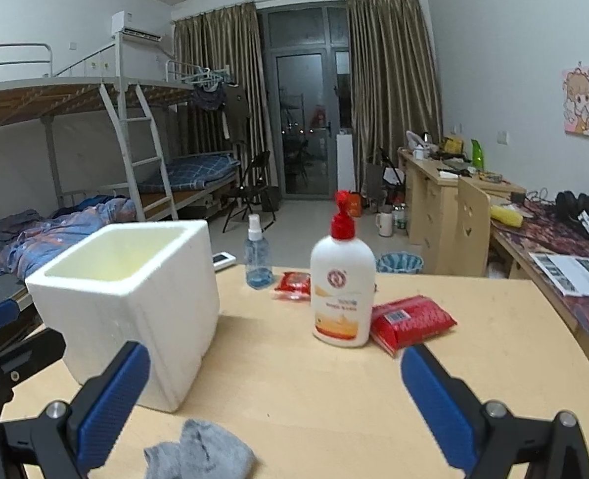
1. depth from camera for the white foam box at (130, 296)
I'd estimate 21.6 cm.
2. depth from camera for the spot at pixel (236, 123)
I'd estimate 336.4 cm.
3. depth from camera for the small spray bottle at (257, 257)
I'd estimate 51.5 cm.
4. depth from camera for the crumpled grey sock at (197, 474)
I'd estimate 18.8 cm.
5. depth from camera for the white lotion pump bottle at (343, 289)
I'd estimate 34.2 cm.
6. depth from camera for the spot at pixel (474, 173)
I'd estimate 169.9 cm.
